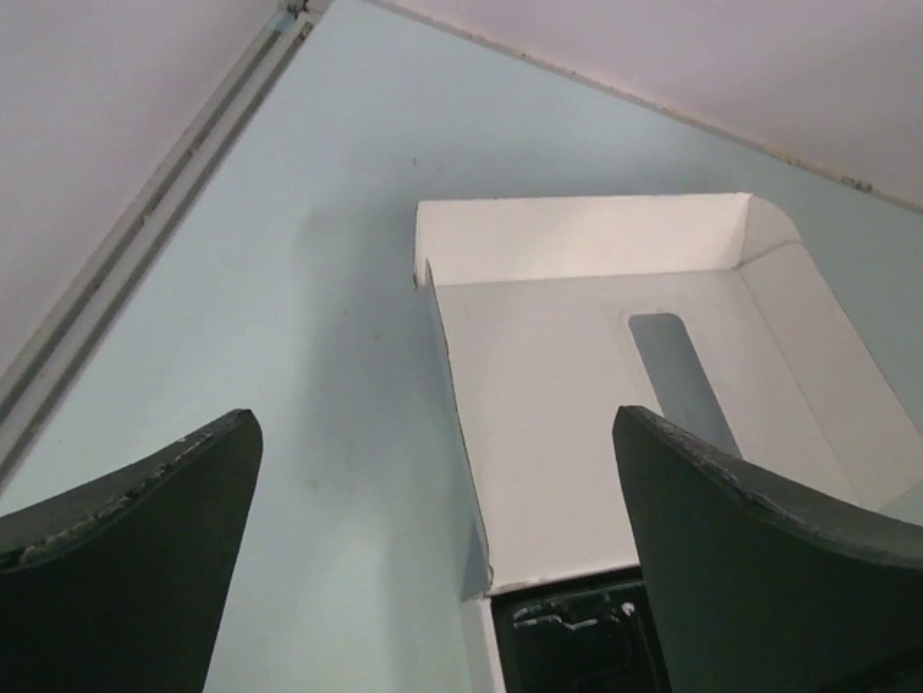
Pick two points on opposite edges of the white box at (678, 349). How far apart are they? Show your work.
True size ≈ 27.1 cm
Edge pixels: (455, 399), (845, 313)
Apparent size = √((845 − 455)² + (399 − 313)²) = 399 px
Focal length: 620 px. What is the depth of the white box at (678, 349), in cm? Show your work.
Depth = focal length × true size ÷ apparent size = 620 × 27.1 ÷ 399 = 42.1 cm
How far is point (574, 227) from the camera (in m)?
0.445
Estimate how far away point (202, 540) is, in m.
0.114
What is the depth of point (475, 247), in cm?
43.7
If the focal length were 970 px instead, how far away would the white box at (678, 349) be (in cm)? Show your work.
Depth = focal length × true size ÷ apparent size = 970 × 27.1 ÷ 399 = 65.9 cm
